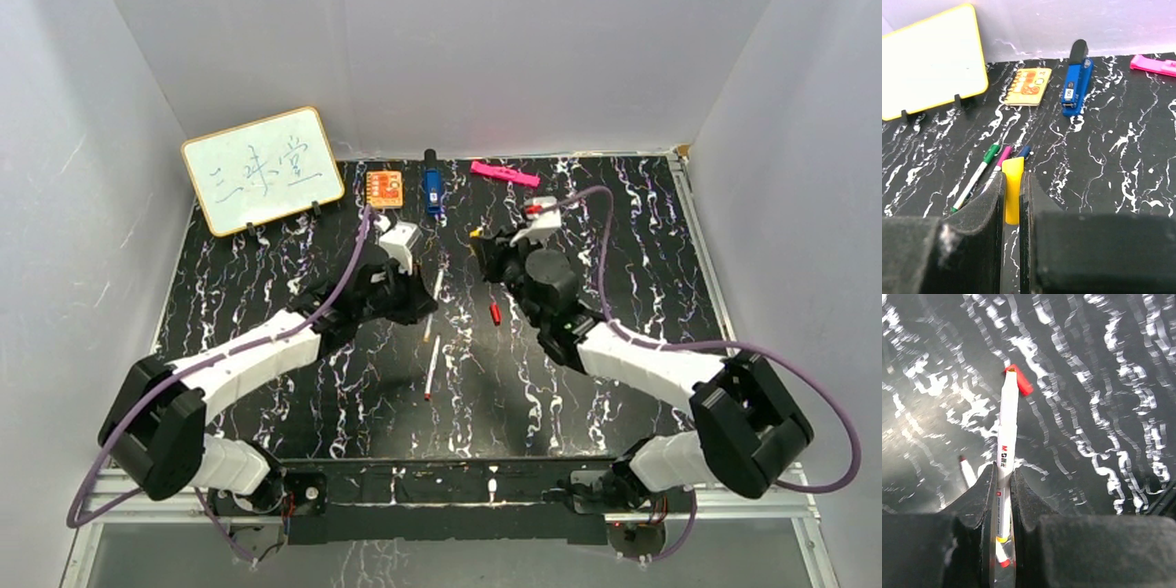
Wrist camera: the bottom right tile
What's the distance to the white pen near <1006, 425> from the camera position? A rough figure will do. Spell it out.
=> Twelve centimetres
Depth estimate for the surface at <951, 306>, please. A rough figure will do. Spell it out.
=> Twenty-seven centimetres
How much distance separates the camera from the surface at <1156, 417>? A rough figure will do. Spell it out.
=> Forty-three centimetres
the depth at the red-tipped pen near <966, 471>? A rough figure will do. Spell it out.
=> Twenty-six centimetres
